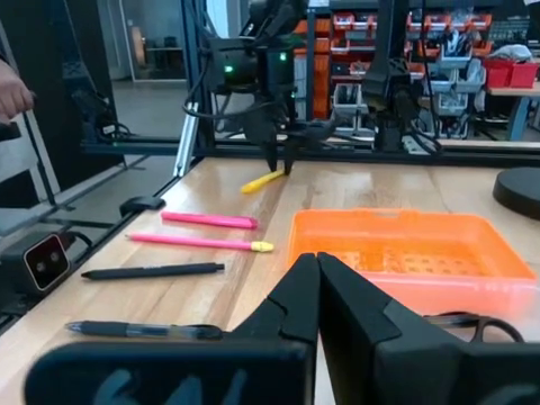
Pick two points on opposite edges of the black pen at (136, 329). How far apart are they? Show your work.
True span ≈ 13.3 cm
Edges: (66, 327), (221, 333)
Apparent span = √((221 - 66)² + (333 - 327)²) = 155 px
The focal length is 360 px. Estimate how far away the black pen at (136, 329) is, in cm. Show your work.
Depth = focal length · true span / apparent span = 360 · 13.3 / 155 = 30.9 cm
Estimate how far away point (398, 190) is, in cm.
56.2
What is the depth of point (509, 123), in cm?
226.3
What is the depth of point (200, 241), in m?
0.427
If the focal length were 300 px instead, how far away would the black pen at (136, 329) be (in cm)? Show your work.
Depth = focal length · true span / apparent span = 300 · 13.3 / 155 = 25.7 cm
